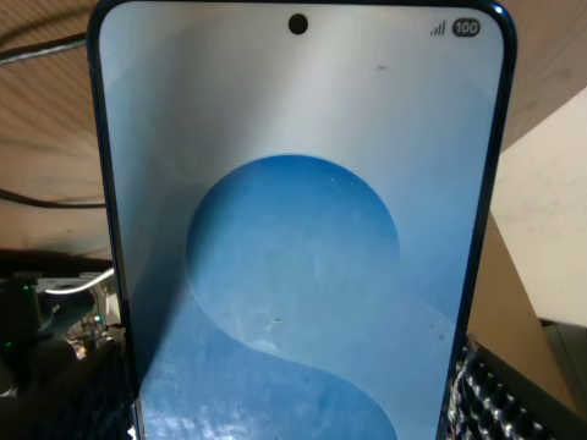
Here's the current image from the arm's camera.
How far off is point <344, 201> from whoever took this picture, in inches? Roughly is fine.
Somewhere near 3 inches.
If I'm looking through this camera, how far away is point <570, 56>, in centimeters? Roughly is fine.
It's roughly 38 centimeters from the lens.
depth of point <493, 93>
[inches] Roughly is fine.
Approximately 3 inches.
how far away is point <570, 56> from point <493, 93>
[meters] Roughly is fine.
It's about 0.42 meters.
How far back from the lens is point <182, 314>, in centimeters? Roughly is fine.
8 centimeters from the camera.
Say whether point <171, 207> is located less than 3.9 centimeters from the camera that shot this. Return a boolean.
False
